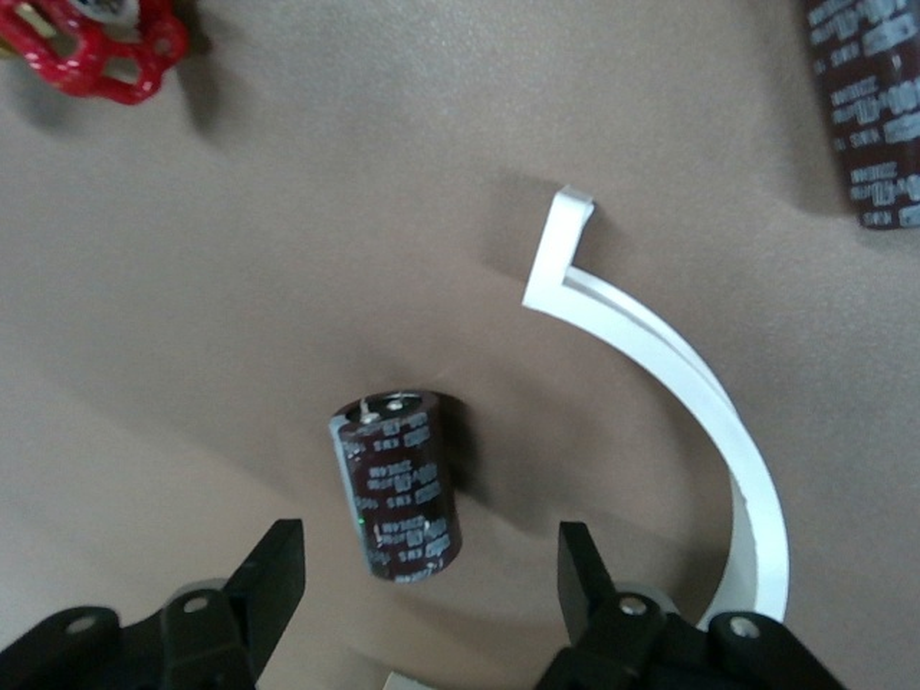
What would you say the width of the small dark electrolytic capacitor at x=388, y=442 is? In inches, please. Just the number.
1.1
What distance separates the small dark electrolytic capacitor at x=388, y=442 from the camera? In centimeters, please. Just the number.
14.3
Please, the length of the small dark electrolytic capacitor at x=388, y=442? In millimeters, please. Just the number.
53
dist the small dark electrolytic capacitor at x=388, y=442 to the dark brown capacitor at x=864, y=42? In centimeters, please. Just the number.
13.1
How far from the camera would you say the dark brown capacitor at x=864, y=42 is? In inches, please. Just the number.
4.1
